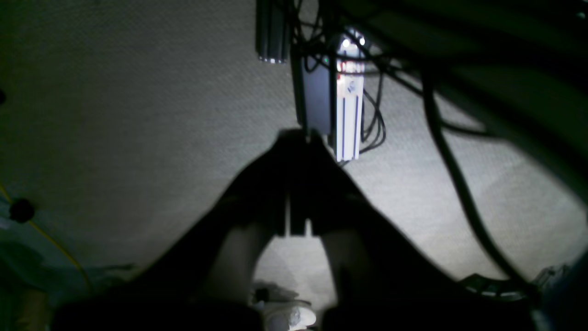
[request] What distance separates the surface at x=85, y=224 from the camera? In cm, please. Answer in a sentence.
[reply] Seen from the camera, the surface at x=85, y=224 lies at a depth of 86.3 centimetres.
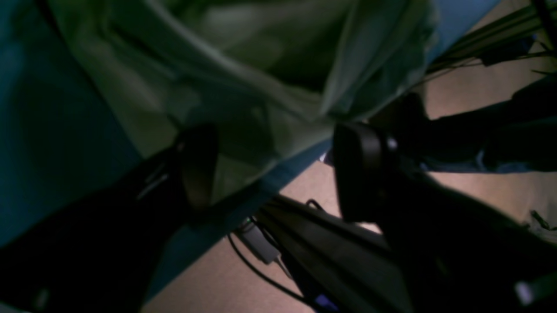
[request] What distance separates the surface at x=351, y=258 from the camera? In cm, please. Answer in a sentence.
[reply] Seen from the camera, the surface at x=351, y=258 lies at a depth of 18.7 centimetres.
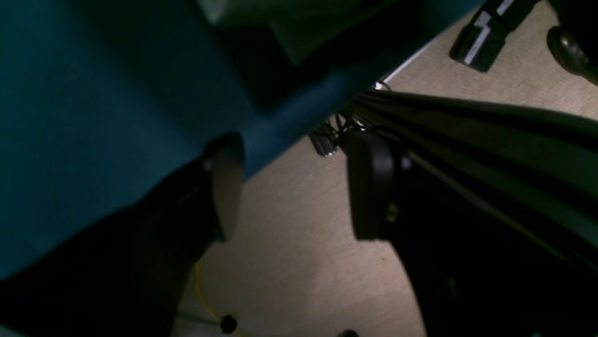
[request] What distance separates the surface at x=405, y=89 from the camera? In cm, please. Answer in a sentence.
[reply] Seen from the camera, the surface at x=405, y=89 lies at a depth of 78.2 centimetres.
